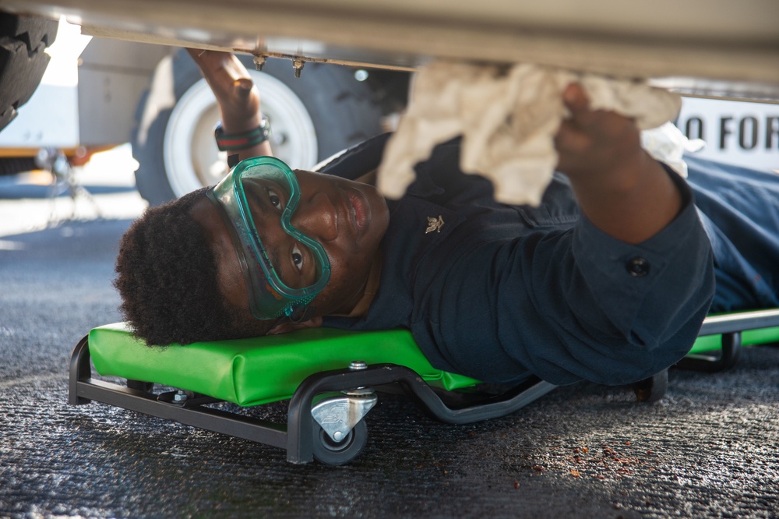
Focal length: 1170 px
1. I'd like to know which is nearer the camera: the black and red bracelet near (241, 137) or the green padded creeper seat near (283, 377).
the green padded creeper seat
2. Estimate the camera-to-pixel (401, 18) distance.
approximately 29.5in
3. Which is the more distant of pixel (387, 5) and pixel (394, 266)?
pixel (394, 266)
